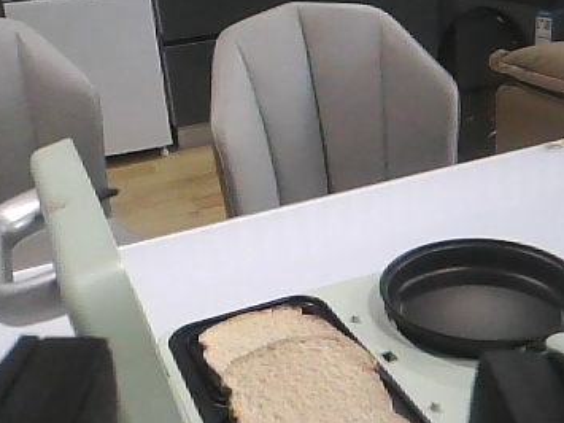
Query: Report the depth value at the spot at pixel (5, 345).
Result: 75.6cm.
Query: Report the depth value at the spot at pixel (84, 312).
Result: 35.4cm.
Query: Report the depth value at the spot at pixel (81, 294).
Result: 35.7cm.
Query: Report the depth value at the spot at pixel (299, 23).
Result: 148.0cm.
Query: Report the depth value at the spot at pixel (251, 96).
Result: 141.0cm.
